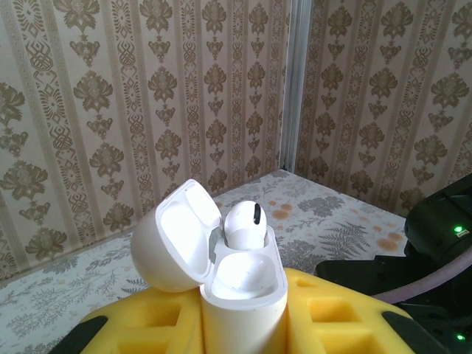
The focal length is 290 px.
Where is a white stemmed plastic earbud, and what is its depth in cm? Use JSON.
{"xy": [246, 220], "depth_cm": 9.2}
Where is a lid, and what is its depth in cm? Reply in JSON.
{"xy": [169, 241], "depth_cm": 6.0}
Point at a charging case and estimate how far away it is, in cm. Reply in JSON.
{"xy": [243, 284], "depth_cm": 7.0}
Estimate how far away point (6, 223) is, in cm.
49.7
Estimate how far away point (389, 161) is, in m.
0.742
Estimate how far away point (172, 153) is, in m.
0.684
